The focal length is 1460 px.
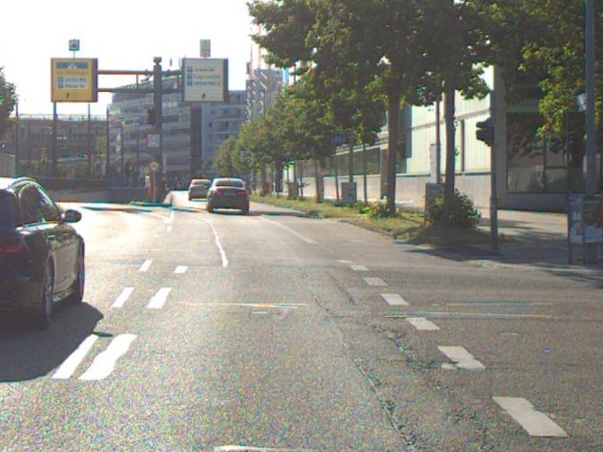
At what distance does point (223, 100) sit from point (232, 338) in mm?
65819

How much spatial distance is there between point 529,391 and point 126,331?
4760mm

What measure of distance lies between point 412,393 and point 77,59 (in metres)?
70.0

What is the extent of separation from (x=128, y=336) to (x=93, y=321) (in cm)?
148

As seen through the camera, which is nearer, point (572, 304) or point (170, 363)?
point (170, 363)

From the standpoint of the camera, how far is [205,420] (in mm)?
9128

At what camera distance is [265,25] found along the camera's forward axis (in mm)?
47901

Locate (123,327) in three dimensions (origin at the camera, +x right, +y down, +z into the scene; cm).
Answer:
(-177, 96, 1447)

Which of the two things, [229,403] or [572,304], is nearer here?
[229,403]

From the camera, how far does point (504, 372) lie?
37.9 ft

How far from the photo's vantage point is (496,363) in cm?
1209

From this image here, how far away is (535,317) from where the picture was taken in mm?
16125

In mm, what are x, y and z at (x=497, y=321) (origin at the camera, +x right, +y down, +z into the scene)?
(2083, 971, 15603)

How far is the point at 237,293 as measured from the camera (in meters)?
18.8

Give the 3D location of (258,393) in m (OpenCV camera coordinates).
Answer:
(-0.31, 1.12, 10.29)

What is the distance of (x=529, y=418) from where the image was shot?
961 centimetres

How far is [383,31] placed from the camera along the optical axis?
145 feet

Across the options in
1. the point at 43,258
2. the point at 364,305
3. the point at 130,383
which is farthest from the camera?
the point at 364,305

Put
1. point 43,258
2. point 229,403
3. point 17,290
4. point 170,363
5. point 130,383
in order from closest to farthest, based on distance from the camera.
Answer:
point 229,403
point 130,383
point 170,363
point 17,290
point 43,258

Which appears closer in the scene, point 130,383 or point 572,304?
point 130,383

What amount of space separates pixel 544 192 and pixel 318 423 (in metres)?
50.2

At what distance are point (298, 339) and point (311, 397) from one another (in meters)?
3.41

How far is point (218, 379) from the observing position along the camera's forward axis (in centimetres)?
1089
